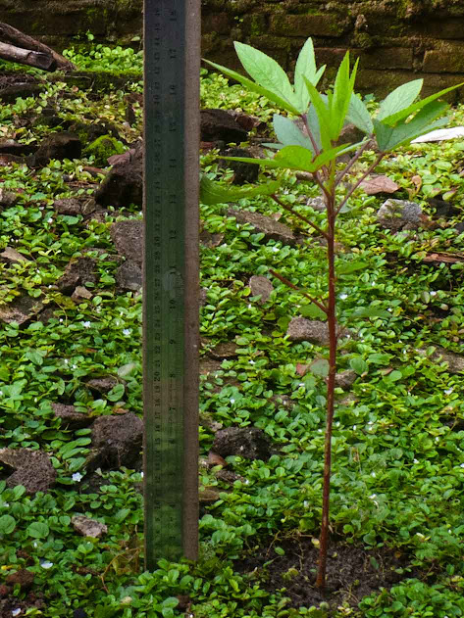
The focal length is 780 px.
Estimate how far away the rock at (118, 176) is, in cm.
455.5
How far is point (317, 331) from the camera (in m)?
3.75
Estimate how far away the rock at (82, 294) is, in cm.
375.8
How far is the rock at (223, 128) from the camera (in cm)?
557.8
